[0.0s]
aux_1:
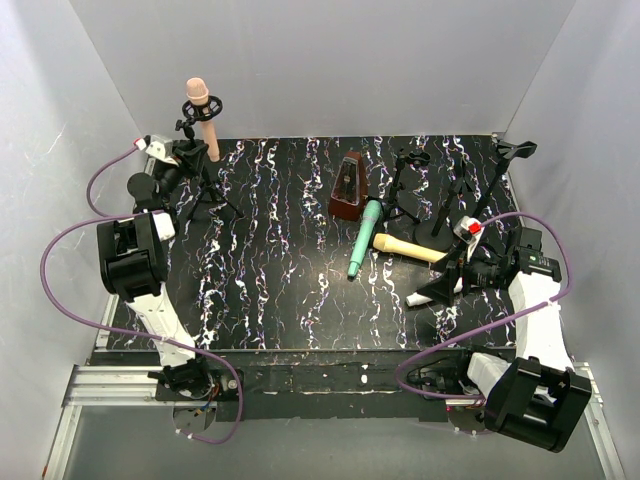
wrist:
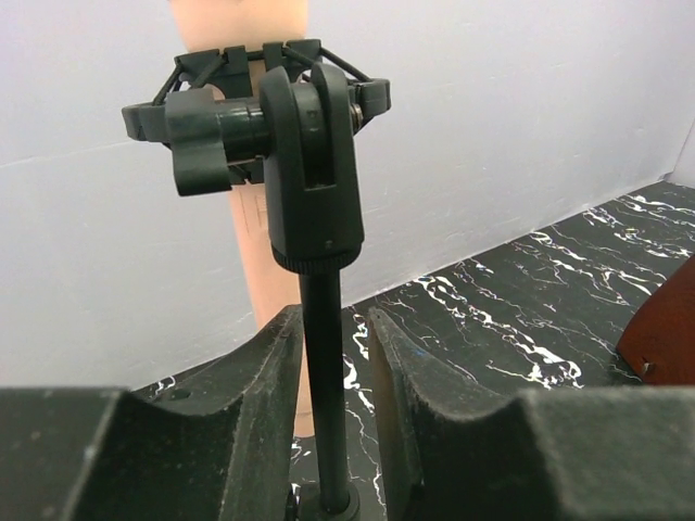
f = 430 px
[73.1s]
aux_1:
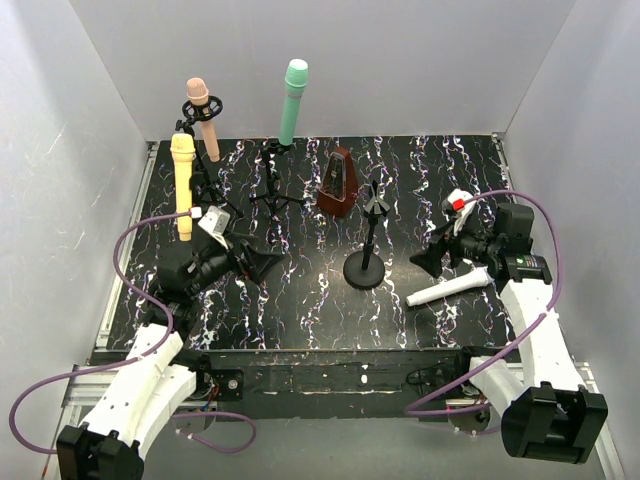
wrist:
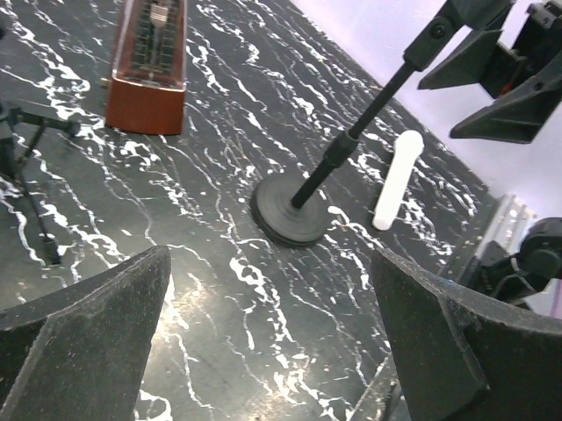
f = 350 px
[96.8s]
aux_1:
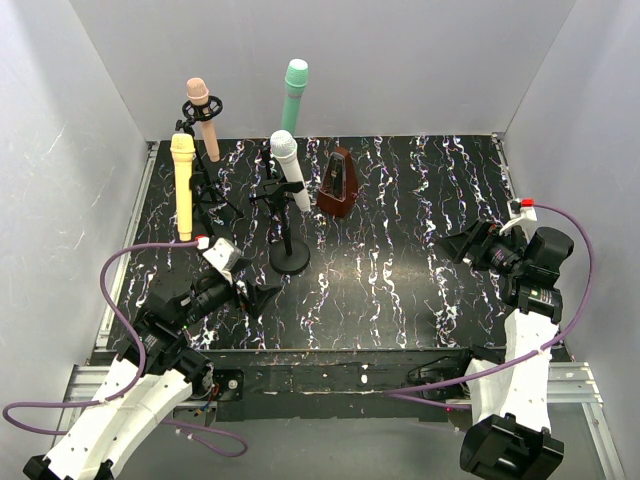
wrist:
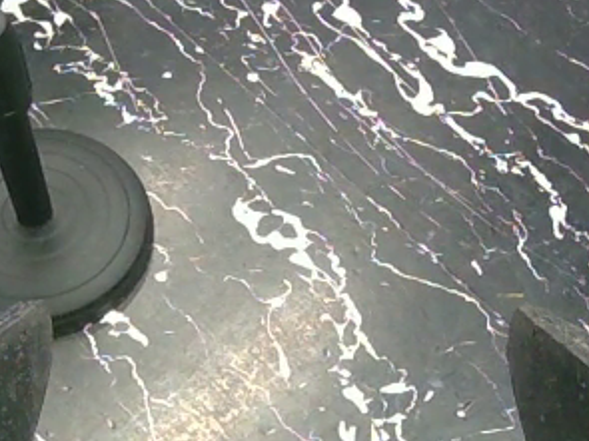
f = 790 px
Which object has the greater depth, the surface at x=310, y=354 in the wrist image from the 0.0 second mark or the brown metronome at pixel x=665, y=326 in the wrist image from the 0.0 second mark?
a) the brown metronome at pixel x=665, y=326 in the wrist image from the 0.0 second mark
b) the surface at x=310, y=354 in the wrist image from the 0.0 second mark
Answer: a
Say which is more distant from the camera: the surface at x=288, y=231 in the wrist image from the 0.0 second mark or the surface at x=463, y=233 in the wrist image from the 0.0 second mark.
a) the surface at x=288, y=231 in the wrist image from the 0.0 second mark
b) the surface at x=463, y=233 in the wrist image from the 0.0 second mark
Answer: b
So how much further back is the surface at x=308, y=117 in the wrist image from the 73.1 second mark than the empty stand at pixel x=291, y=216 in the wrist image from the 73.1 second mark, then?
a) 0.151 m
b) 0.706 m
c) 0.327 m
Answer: a
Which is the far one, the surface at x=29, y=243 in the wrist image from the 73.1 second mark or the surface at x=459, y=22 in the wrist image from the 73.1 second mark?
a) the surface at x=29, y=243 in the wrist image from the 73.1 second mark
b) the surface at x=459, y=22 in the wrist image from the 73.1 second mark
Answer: a
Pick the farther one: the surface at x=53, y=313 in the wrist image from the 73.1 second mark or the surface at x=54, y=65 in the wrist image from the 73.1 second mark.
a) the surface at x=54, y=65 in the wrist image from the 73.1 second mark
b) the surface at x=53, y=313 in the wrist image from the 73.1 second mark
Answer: a
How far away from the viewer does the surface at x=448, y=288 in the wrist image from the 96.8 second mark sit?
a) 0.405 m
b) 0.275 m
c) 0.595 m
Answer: a
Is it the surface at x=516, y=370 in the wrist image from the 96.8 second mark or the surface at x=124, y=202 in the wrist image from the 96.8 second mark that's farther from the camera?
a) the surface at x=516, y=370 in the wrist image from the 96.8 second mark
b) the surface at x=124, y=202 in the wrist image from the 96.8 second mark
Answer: b
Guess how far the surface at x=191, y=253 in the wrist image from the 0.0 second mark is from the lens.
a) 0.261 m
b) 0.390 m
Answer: b
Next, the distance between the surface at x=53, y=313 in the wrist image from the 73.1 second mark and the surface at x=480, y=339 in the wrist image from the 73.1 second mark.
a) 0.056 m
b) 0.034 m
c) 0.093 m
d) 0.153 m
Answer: c
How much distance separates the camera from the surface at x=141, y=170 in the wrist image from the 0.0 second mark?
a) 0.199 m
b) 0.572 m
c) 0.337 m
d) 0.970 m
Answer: c
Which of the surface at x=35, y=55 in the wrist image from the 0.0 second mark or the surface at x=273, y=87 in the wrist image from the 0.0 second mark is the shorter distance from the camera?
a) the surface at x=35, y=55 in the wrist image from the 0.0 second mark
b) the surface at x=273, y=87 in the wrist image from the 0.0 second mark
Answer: b
